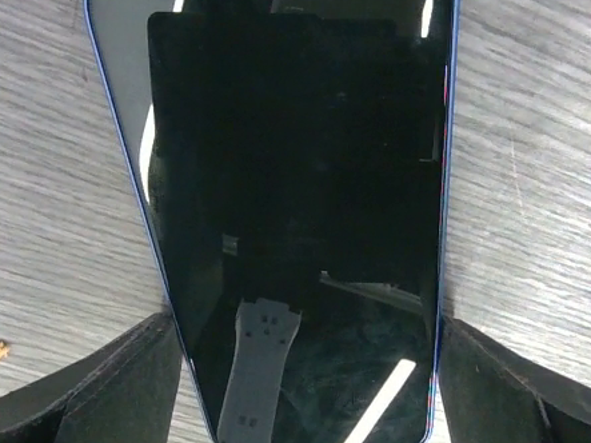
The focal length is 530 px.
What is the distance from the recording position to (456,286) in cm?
14.0

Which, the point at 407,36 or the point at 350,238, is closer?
the point at 407,36

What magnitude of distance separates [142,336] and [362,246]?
5.7 cm

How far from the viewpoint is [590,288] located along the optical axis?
138 millimetres

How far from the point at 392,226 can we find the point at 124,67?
70 mm

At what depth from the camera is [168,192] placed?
0.127 meters

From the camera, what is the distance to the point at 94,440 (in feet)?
0.289

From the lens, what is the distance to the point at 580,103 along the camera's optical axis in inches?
4.54

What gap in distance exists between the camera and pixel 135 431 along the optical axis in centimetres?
10.8

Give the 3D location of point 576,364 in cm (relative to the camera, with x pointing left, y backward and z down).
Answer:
(-8.6, -15.2, 4.3)

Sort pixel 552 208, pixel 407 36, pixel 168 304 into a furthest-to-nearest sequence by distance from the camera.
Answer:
pixel 168 304 → pixel 552 208 → pixel 407 36

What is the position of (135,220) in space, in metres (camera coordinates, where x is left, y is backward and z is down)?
(0.041, -0.136, 0.000)

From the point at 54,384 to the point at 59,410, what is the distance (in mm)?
14

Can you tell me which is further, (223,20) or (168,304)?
(168,304)

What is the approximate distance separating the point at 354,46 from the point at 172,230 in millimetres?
61

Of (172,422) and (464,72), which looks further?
(172,422)

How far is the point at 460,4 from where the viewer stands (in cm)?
10.8

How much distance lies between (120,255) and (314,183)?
0.056 metres

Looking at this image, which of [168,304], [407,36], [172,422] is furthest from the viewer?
[172,422]

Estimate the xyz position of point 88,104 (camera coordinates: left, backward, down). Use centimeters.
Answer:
(4.6, -12.2, -2.6)

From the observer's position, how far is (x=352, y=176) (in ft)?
0.402

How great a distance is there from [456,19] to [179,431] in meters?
0.148

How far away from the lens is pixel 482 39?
110 mm
